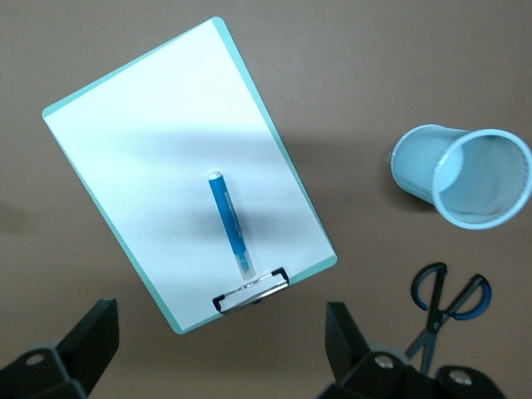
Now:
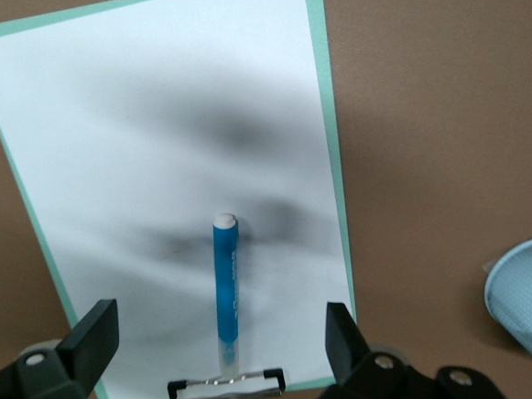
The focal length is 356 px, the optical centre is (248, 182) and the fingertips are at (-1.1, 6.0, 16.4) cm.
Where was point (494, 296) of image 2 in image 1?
[398, 175]
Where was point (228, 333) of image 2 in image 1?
[238, 247]
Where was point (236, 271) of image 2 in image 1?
[232, 205]
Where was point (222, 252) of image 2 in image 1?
[218, 194]
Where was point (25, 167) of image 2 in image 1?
[94, 186]
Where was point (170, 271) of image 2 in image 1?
[192, 218]
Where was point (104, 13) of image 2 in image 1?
[113, 78]
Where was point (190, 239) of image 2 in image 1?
[199, 194]
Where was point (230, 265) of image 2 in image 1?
[225, 201]
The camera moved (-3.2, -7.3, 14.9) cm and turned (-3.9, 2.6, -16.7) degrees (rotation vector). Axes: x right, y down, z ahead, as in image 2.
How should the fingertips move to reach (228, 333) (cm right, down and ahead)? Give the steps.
Same point in image 1: (238, 247)
Lens distortion: small
Corrected for the turn = (238, 247) rotated by (3.9, -2.6, 16.7) degrees = (208, 215)
Shift in y = 215 − 333 = -118 px
Pixels from centre = 215 − 182 = 33 px
Depth = (focal length × move down − pixels from centre × move ahead) ÷ shift = (356 × (-7.3) − 33 × 14.9) ÷ (-118) = (-2598.8 − 491.7) ÷ (-118) = -3090.5 ÷ (-118) = 26.2 cm
Right of the camera = (x − centre x) × depth ÷ focal length = (228 − 248) × 26.2 ÷ 356 = -1.5 cm
Down from the camera = (y − centre y) × depth ÷ focal length = (333 − 182) × 26.2 ÷ 356 = 11.1 cm
Offset = (right, down, depth) − fingertips = (-1.5, 11.1, 26.2) − (-1.1, 6.0, 16.4) = (-0.4, 5.1, 9.8) cm
If I closed now, would that point be between the fingertips? no
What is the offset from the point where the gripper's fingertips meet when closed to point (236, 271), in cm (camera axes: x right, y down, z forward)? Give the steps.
Same point in image 1: (232, 205)
Lens distortion: small
Corrected for the turn = (232, 205) rotated by (3.9, -2.6, 16.7) degrees = (214, 173)
Shift in y = 173 − 271 = -98 px
Pixels from centre = 173 − 182 = -9 px
Depth = (focal length × move down − pixels from centre × move ahead) ÷ shift = (356 × (-7.3) − (-9) × 14.9) ÷ (-98) = (-2598.8 − (-134.1)) ÷ (-98) = -2464.7 ÷ (-98) = 25.1 cm
Right of the camera = (x − centre x) × depth ÷ focal length = (236 − 248) × 25.1 ÷ 356 = -0.8 cm
Down from the camera = (y − centre y) × depth ÷ focal length = (271 − 182) × 25.1 ÷ 356 = 6.3 cm
Offset = (right, down, depth) − fingertips = (-0.8, 6.3, 25.1) − (-1.1, 6.0, 16.4) = (0.3, 0.3, 8.7) cm
If I closed now, would that point be between the fingertips? no
